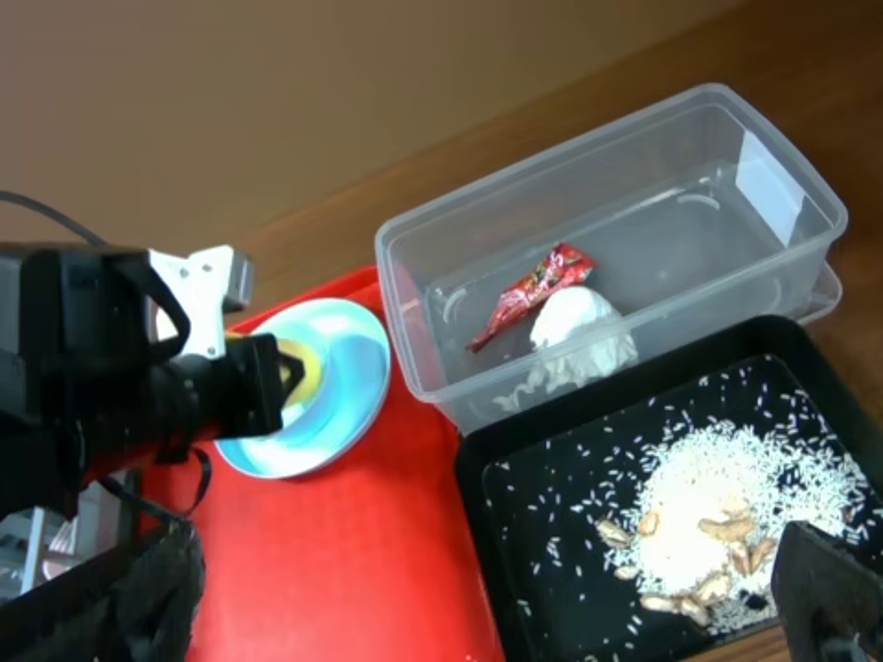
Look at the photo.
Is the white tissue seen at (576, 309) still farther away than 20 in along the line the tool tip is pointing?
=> no
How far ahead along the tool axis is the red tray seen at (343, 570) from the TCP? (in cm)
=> approximately 26.8 cm
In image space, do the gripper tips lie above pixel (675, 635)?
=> yes
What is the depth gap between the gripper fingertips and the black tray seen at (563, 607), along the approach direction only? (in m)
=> approximately 0.215 m
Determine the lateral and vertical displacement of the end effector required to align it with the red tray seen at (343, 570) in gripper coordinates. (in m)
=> left: 0.113 m; down: 0.289 m
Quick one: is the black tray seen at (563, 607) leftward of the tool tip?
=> no
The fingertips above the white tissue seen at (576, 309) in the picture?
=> no
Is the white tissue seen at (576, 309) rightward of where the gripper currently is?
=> yes
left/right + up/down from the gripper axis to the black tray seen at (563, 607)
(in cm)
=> right: 5.0 cm; down: 26.5 cm
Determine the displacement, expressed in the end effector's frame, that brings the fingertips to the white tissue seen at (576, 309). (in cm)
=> right: 6.8 cm; down: 11.1 cm; forward: 36.6 cm
